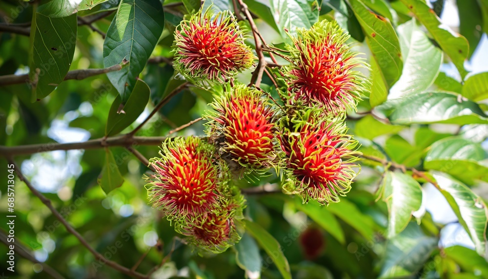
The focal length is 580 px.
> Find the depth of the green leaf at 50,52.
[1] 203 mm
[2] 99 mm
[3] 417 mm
3
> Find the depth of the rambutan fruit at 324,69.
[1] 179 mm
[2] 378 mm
2
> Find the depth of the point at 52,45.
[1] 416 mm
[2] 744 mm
1
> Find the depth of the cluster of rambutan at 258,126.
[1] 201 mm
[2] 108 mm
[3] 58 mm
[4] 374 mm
4
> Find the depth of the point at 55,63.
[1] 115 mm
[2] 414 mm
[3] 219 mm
2
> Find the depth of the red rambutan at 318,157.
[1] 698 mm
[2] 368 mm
2
